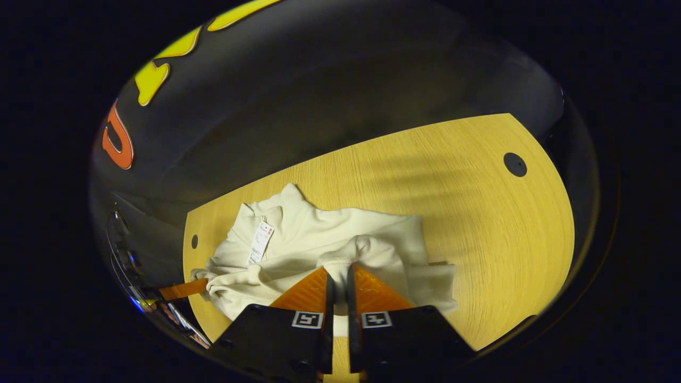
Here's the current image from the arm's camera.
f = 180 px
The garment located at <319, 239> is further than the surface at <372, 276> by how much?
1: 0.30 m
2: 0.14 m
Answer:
2
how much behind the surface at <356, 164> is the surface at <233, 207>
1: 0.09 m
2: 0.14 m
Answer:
1
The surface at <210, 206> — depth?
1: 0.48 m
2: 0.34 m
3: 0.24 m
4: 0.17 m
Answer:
1
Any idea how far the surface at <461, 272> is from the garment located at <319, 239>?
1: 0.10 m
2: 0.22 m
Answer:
2
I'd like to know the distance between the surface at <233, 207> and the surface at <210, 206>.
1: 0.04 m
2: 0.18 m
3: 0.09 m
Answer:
2
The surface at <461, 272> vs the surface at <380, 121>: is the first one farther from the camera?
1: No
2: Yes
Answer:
1
